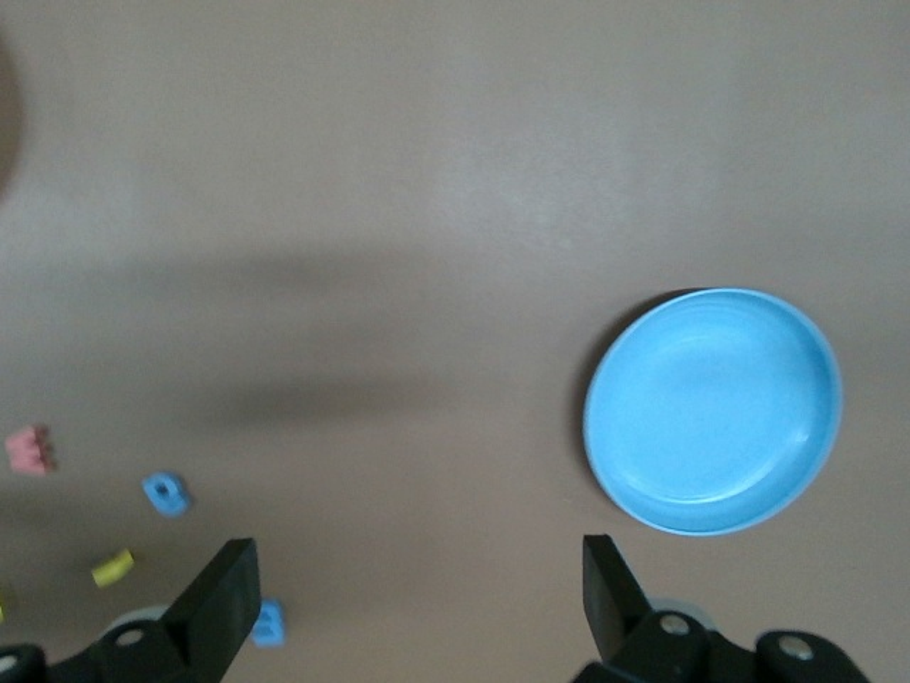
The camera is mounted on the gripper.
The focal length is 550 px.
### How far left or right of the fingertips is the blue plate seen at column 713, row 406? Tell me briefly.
For the blue plate seen at column 713, row 406: 0.216 meters right.

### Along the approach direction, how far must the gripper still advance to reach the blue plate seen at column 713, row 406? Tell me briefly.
0.269 meters from the fingertips.

